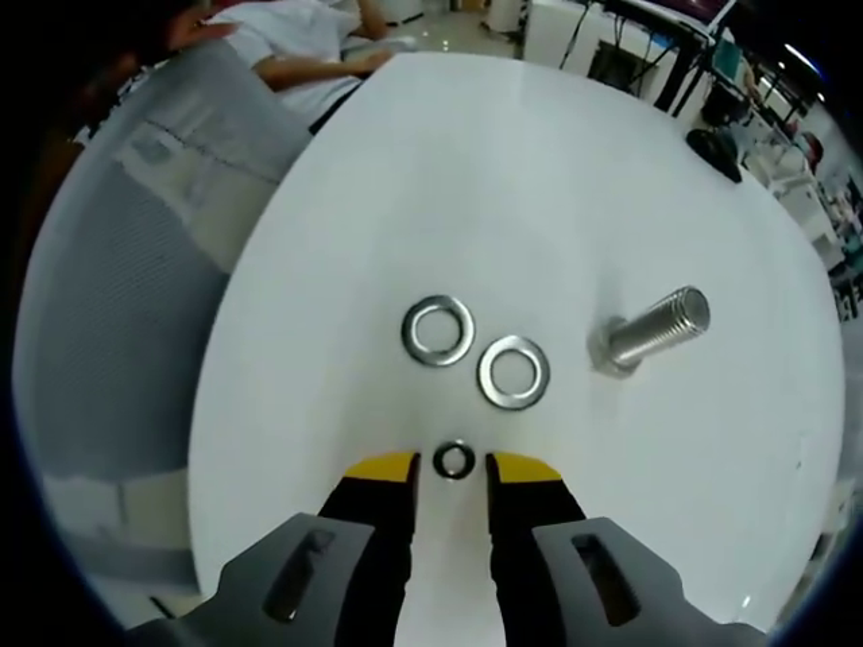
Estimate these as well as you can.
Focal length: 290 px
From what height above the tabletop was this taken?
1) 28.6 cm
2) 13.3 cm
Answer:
2
